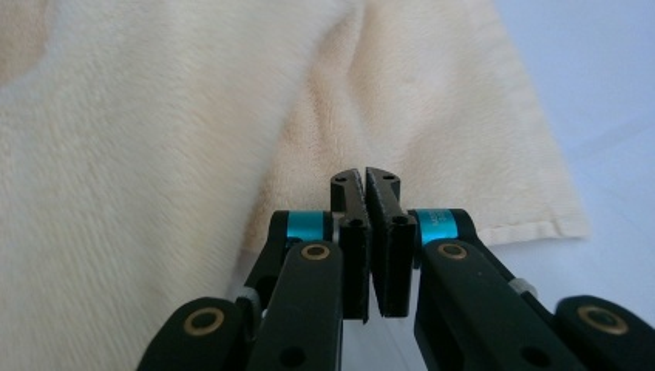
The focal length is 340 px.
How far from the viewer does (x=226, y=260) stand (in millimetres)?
109

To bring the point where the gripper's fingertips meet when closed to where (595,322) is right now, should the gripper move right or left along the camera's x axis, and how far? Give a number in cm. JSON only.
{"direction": "right", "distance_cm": 3.4}

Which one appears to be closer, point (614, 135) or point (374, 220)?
point (374, 220)

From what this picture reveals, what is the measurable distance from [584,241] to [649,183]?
42mm

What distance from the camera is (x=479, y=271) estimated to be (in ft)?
0.210

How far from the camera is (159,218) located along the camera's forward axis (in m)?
0.109

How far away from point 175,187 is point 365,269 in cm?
7.0

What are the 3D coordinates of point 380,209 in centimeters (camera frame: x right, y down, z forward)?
(1.4, 0.6, 8.8)

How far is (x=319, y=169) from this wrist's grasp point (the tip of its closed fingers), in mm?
28

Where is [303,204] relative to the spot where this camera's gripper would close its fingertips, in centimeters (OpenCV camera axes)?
(-1.7, 0.1, 1.0)

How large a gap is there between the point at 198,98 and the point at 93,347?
0.095 m

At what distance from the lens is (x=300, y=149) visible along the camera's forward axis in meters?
0.134

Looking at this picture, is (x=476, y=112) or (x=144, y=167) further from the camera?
(x=476, y=112)

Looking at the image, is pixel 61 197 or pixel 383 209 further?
pixel 61 197

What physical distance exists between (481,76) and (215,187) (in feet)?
0.441

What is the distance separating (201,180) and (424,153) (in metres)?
0.091

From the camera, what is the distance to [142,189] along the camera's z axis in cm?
11.5

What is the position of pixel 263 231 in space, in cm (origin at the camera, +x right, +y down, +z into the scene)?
(-2.3, 1.7, 12.2)

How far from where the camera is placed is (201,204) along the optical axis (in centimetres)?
11.1

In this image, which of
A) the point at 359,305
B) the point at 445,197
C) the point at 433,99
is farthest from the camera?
the point at 433,99

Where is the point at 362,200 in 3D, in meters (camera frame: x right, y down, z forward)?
(0.010, 0.004, 0.093)

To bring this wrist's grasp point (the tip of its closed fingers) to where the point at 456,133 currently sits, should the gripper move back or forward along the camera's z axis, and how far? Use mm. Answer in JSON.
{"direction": "forward", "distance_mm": 37}

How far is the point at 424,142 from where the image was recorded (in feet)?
0.484

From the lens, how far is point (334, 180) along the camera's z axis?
10.7 centimetres

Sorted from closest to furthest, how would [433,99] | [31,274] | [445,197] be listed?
[31,274], [445,197], [433,99]

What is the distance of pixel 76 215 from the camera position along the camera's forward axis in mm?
111

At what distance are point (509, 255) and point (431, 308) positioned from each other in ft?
0.242
